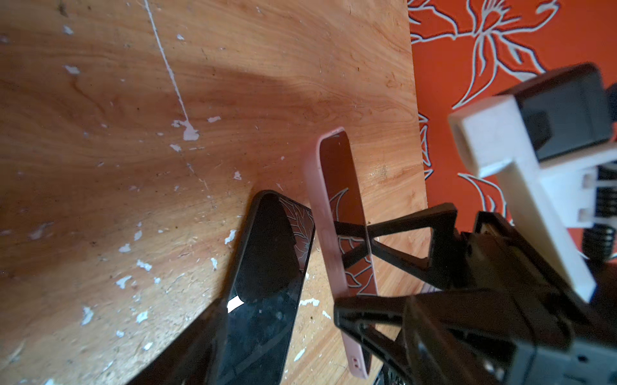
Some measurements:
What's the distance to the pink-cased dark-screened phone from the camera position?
152 millimeters.
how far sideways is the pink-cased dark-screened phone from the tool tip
Right 32 millimeters.
